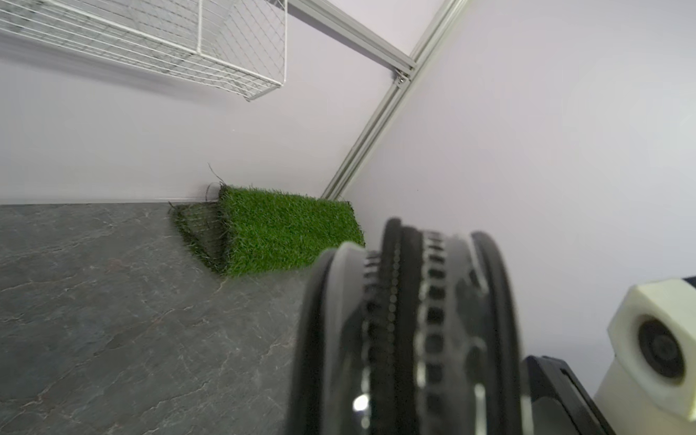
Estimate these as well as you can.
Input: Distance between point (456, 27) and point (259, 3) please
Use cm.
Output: 45.5 cm.
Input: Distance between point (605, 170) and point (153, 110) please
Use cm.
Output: 74.9 cm.
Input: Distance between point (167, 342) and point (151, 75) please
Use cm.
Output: 33.3 cm.
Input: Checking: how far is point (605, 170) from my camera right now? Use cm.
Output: 57.7 cm.
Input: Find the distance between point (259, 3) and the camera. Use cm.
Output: 52.1 cm.
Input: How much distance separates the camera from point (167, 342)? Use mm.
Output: 484 mm.
